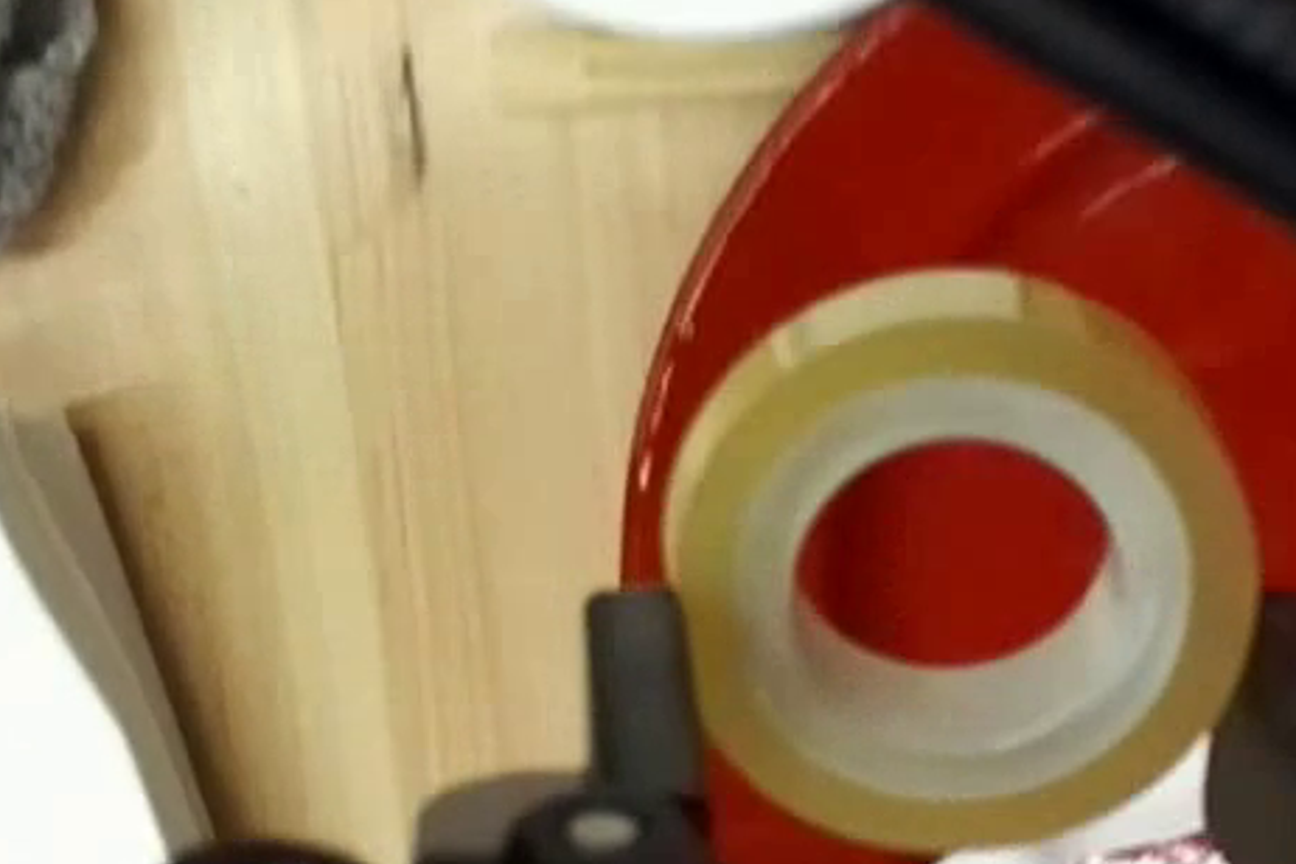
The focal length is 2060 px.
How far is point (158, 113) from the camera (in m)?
0.42
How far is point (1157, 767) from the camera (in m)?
0.17
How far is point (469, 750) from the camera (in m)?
0.43
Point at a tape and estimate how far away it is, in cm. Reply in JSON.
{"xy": [935, 758], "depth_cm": 18.1}
